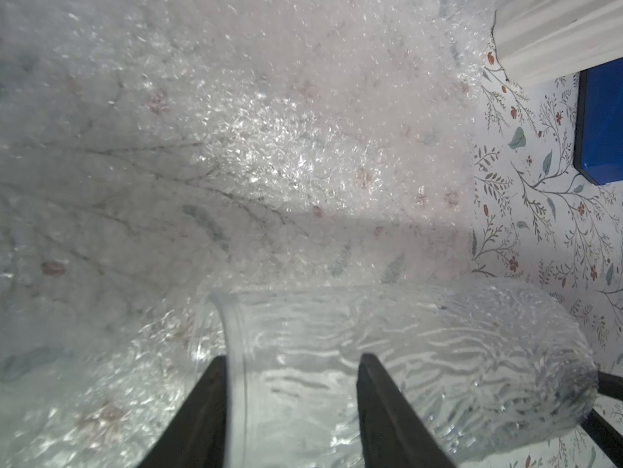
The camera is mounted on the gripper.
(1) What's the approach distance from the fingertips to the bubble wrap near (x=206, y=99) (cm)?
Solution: 9.1 centimeters
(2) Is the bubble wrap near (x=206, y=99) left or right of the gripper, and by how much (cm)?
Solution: left: 4.8 centimeters
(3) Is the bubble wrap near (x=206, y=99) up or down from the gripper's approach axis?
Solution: up
